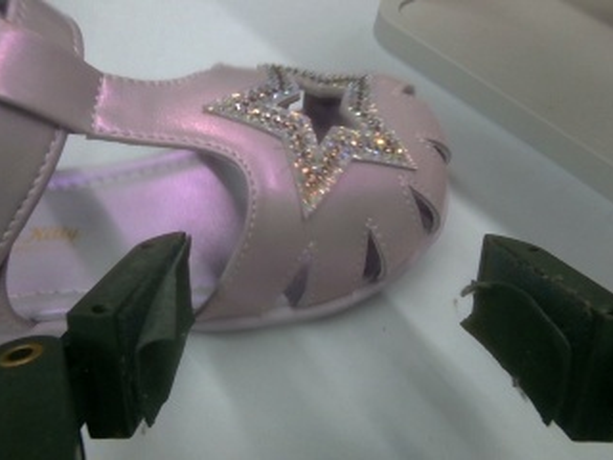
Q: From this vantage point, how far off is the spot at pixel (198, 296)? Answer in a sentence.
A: In this image, the depth of the spot at pixel (198, 296) is roughly 4.6 inches.
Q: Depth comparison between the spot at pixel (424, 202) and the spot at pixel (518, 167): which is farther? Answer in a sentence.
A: When the spot at pixel (424, 202) and the spot at pixel (518, 167) are compared by camera distance, the farther is the spot at pixel (518, 167).
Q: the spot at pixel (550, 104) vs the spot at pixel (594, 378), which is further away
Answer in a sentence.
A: Between the spot at pixel (594, 378) and the spot at pixel (550, 104), the one that lies farther from the camera is the spot at pixel (550, 104).
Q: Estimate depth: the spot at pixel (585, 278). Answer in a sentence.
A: From where the picture was taken, the spot at pixel (585, 278) is about 2.9 inches away.
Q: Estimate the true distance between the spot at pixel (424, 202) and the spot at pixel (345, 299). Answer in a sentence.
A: Taking depth into account, the spot at pixel (424, 202) and the spot at pixel (345, 299) are 1.4 inches apart.
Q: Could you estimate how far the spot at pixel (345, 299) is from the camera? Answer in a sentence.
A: The distance between the camera and the spot at pixel (345, 299) comes out to 4.8 inches.
